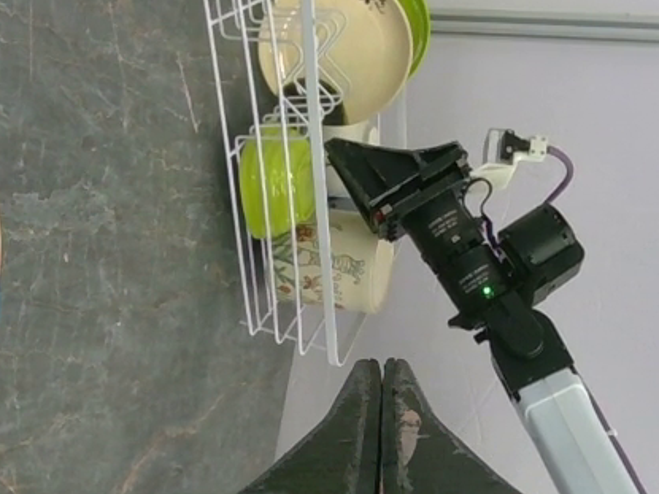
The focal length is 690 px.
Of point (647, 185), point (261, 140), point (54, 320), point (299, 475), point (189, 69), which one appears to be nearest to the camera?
point (299, 475)

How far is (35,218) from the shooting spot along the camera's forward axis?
16.91 inches

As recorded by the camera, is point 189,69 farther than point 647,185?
No

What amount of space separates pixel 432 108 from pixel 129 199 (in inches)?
22.27

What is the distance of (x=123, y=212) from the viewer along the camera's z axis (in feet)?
1.678

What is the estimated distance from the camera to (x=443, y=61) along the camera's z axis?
3.241 ft

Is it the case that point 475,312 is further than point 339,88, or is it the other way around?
point 339,88

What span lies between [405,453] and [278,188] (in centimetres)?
55.6

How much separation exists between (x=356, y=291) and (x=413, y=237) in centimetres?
9.3

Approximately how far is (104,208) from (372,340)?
48.8 centimetres

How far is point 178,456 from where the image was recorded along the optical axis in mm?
618

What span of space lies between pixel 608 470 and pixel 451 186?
272 millimetres

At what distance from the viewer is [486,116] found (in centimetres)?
95.0

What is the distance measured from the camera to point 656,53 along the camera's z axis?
2.977 ft

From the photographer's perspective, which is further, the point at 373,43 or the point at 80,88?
the point at 373,43

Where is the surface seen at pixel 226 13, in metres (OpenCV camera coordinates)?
(-0.089, -0.205, 0.630)

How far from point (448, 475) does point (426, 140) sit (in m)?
0.908

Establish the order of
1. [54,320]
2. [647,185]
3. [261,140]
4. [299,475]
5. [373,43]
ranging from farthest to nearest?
[647,185], [373,43], [261,140], [54,320], [299,475]

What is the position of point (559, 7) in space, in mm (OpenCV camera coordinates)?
(316, -328, 935)

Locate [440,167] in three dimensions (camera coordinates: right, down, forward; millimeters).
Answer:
(99, -70, 608)

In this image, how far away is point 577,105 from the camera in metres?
0.918

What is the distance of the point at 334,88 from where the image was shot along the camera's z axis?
700mm

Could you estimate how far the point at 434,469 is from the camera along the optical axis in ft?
0.273
